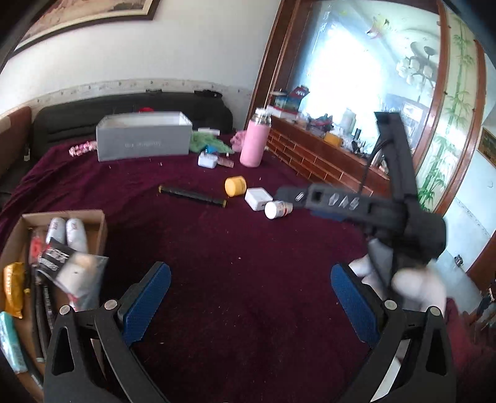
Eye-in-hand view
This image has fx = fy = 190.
### Would moving the gripper leftward in the image take it from the black pen-like tube seen at 192,195 toward the brick-patterned wooden ledge seen at 325,155?
No.

### Reading the photo right to left like a line of Arabic text, do you come to the cardboard box seen at 93,217 after or before the photo's centre?
After.

### To slide the brick-patterned wooden ledge seen at 325,155 horizontally in the image until it touches the yellow round jar seen at 236,186, which way does the brick-patterned wooden ledge seen at 325,155 move, left or right?
Left.

